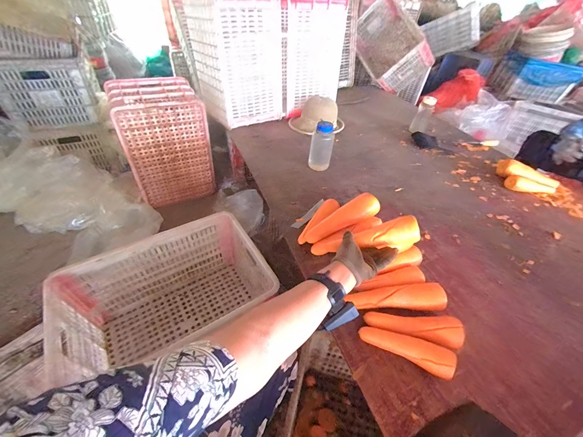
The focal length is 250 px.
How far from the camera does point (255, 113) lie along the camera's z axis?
1.199m

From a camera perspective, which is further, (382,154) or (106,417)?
(382,154)

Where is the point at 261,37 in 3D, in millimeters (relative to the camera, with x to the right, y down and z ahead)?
(-125, -742, 1040)

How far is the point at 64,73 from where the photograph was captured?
1.033 metres

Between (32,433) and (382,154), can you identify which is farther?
(382,154)

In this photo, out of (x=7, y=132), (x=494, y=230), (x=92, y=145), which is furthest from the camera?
(x=92, y=145)

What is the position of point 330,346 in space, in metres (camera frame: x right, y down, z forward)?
(0.101, 0.334, 0.661)

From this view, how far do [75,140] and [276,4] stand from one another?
1089 millimetres

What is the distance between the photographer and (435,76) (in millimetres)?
2287

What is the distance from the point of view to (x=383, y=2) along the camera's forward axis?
1667mm

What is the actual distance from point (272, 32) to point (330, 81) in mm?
364

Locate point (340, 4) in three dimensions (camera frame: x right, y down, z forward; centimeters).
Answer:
(21.1, -91.3, 108.3)

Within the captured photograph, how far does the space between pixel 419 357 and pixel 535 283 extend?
0.447 meters

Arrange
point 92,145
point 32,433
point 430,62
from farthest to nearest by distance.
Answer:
point 430,62
point 92,145
point 32,433

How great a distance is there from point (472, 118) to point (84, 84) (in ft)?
7.583

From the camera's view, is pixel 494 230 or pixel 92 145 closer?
pixel 494 230

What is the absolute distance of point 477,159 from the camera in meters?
1.115

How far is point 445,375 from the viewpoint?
0.459m

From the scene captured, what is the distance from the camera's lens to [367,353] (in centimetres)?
50.6

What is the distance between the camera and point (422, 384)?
1.589ft

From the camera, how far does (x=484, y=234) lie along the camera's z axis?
782 mm

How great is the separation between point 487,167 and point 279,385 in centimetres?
118.2

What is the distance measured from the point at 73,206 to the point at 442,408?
137.6cm
